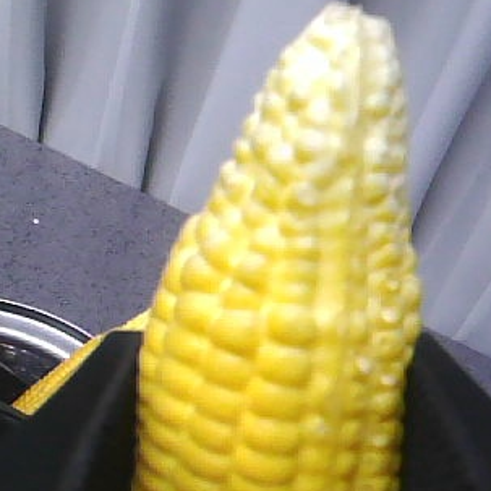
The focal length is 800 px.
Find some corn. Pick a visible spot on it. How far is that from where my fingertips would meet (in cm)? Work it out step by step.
Where the fingertips would meet: at (265, 398), depth ~ 12.0 cm
Corn: at (284, 321), depth ~ 9.3 cm
Forward = object depth - fingertip depth = 9.3 - 12.0 = -2.7 cm
Right of the fingertips ~ 0.2 cm
Down from the fingertips ~ -1.6 cm
Total distance = sqrt(forward**2 + right**2 + down**2) = sqrt((-2.7)**2 + 0.2**2 + (-1.6)**2) = 3.1 cm
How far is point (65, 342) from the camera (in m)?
0.46
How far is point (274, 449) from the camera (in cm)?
9.4
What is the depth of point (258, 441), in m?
0.09
